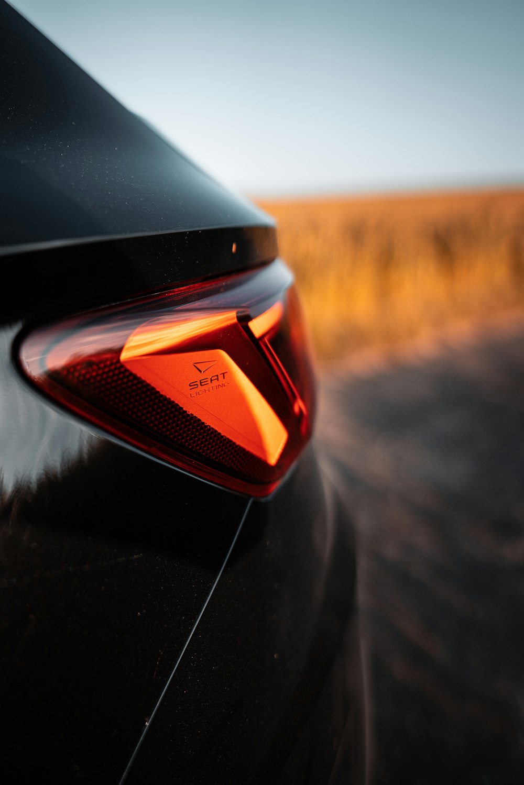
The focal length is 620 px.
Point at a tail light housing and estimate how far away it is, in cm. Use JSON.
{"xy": [192, 376], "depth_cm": 59.4}
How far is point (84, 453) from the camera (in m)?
0.546
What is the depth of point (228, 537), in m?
0.649
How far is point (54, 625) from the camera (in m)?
0.527
